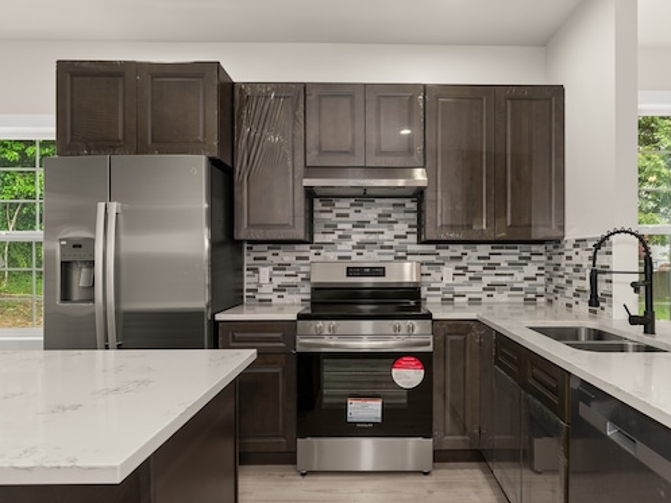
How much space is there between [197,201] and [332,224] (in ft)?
3.46

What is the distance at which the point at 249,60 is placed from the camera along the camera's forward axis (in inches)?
136

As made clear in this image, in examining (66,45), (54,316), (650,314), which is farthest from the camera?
(66,45)

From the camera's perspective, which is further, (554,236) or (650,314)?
(554,236)

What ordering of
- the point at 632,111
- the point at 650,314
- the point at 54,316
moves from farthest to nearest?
the point at 54,316 → the point at 632,111 → the point at 650,314

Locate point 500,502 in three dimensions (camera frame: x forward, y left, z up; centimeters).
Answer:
(237, -84, -128)

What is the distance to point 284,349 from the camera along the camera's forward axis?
9.37 ft

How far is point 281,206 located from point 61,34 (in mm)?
1926

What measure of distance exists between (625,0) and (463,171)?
123 cm

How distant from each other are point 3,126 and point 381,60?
2.68m

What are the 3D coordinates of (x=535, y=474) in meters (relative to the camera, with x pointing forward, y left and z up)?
(1.87, -0.81, -0.90)

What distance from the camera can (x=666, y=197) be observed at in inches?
136

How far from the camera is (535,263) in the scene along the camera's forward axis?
341 centimetres

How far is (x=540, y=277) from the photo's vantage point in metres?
3.40

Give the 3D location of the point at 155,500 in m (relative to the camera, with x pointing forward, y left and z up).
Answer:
(1.00, 0.36, -0.50)

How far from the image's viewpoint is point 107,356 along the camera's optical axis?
1626 millimetres

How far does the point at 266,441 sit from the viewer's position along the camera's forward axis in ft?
9.41

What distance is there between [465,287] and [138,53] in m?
2.82

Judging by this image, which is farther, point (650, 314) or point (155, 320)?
point (155, 320)

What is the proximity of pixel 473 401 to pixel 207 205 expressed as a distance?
6.23 feet

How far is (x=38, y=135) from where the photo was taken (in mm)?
3689

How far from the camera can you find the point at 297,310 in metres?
3.01

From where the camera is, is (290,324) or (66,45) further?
(66,45)
